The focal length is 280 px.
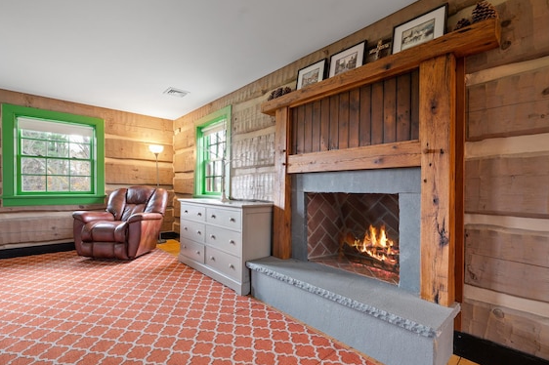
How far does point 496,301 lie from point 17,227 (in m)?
5.70

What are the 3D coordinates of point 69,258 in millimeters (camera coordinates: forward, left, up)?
(4014, 2993, -1112)

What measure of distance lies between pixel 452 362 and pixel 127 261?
12.6ft

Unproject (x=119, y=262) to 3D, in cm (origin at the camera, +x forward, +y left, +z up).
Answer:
(380, 214, -111)

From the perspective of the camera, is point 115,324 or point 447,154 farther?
point 115,324

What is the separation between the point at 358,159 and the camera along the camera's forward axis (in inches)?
86.3

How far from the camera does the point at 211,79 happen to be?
363cm

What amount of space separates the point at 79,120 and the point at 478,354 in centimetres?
579

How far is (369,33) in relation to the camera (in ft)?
7.77

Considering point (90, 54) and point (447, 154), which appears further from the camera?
point (90, 54)

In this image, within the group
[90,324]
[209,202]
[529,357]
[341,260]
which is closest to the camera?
[529,357]

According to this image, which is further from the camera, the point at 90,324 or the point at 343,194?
the point at 343,194

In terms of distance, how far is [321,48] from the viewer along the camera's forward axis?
2.75 metres

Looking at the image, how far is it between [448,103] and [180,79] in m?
3.14

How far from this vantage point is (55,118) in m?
4.42

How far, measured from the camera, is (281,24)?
2.41 meters

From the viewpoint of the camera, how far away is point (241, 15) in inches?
90.1

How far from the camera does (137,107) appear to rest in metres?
4.87

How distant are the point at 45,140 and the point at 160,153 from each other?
176cm

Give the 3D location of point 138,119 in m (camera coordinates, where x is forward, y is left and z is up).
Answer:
(5.23, 2.56, 1.18)

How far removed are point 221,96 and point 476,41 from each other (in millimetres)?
3361

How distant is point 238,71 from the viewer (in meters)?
3.40

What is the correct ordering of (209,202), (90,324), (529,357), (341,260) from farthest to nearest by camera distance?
(209,202), (341,260), (90,324), (529,357)
